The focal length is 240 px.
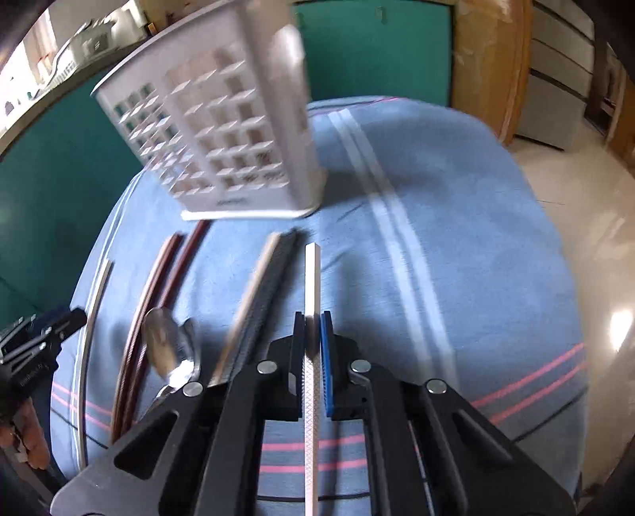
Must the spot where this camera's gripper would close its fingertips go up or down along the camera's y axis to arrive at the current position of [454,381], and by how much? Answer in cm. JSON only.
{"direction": "down", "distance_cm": 3.1}

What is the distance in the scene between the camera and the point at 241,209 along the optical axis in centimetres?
19.3

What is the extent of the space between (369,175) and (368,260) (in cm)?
8.5

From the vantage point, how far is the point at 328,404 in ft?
0.218

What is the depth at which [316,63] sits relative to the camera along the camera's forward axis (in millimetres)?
1044

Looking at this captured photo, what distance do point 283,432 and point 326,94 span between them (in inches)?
60.47

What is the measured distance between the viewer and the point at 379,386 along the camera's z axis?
0.068 metres

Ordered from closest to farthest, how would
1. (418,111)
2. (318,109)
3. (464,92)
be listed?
(418,111) < (318,109) < (464,92)

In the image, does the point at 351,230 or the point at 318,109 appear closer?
the point at 351,230

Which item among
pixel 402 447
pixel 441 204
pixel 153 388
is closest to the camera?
pixel 402 447

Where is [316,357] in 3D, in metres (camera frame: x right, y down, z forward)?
(0.001, 0.049, 0.114)

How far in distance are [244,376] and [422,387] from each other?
58 millimetres

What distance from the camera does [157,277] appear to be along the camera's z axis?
0.586ft

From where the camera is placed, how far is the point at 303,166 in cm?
15.7

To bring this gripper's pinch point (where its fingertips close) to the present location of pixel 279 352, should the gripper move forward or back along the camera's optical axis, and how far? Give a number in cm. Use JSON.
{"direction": "back", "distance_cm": 3.8}

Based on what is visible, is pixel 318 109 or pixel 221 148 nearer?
pixel 221 148

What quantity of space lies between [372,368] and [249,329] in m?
0.092

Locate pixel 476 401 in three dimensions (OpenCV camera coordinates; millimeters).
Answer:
(89, 79, 95)

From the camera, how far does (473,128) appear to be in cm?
21.9

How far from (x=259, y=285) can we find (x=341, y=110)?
235 millimetres

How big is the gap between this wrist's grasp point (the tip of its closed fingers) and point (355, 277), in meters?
0.042

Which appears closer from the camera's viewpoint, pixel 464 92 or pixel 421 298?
pixel 421 298

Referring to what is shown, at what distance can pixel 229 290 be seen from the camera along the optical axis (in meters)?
0.164

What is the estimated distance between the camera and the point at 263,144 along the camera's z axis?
5.22 inches

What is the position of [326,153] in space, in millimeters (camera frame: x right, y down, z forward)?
(12, -102, 224)

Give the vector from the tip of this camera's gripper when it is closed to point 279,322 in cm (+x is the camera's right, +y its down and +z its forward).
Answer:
(-2.2, 0.3, 1.6)

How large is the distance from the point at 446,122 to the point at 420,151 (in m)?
0.078
